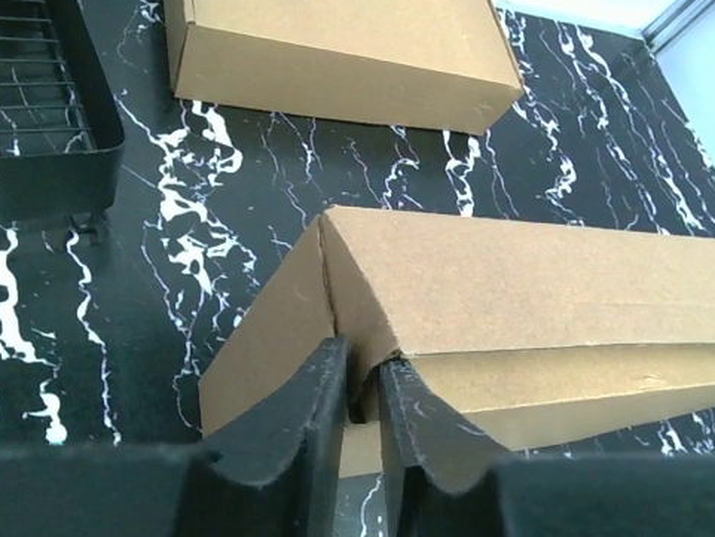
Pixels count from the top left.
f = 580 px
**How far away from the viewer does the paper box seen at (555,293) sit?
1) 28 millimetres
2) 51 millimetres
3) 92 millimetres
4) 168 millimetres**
4

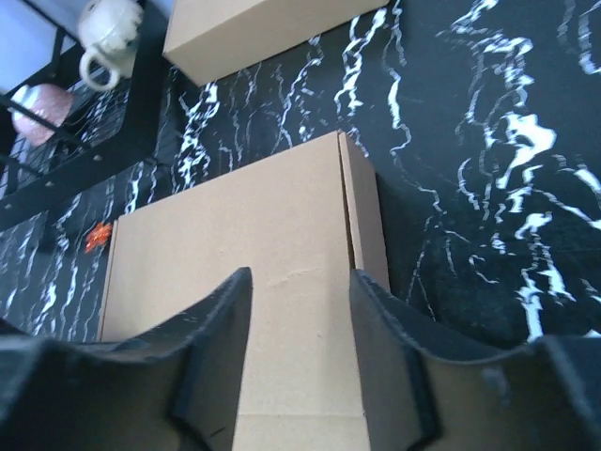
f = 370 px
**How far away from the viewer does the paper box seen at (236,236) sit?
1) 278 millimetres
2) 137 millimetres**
1

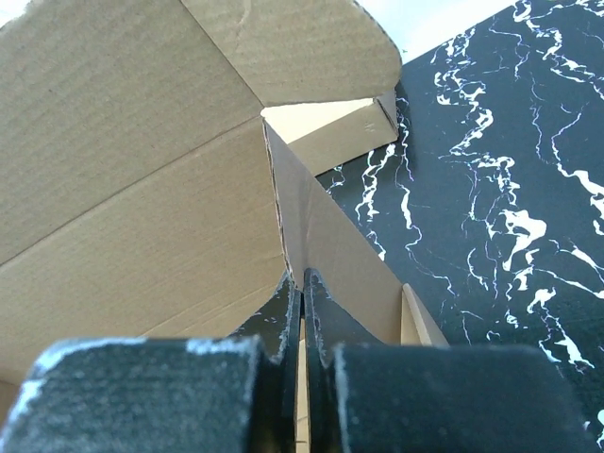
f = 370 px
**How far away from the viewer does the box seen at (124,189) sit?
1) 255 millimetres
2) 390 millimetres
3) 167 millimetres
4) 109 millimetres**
3

